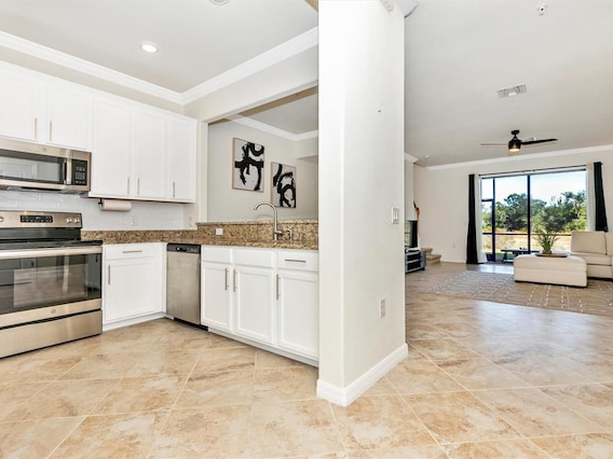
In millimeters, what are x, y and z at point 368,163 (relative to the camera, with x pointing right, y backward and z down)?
(383, -2081, -411)

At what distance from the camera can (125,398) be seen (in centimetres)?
189

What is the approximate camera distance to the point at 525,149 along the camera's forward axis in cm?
743

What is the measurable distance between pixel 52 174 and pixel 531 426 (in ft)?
12.4

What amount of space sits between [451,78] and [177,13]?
301 centimetres

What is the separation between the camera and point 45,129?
9.22 feet

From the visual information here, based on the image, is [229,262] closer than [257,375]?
No

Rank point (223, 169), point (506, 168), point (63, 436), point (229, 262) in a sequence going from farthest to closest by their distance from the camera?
point (506, 168) → point (223, 169) → point (229, 262) → point (63, 436)

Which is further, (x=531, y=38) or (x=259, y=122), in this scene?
(x=259, y=122)

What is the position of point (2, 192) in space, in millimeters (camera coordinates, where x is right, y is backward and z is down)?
(-2617, -2811, -320)

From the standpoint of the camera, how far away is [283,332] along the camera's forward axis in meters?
2.44

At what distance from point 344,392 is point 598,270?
6573 mm

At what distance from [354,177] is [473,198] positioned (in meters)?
7.92

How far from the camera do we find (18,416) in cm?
170

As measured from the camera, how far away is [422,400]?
1.92 m

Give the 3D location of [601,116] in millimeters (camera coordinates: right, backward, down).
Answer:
(4573, -5306, -1748)

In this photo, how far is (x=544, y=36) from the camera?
3.07m

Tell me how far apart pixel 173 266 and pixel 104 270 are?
0.62 m

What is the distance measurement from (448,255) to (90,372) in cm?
887

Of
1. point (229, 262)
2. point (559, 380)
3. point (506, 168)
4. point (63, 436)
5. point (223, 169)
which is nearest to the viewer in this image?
point (63, 436)

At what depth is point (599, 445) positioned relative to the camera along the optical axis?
5.05ft

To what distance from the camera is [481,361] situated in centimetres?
247

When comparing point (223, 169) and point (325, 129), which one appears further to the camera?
point (223, 169)
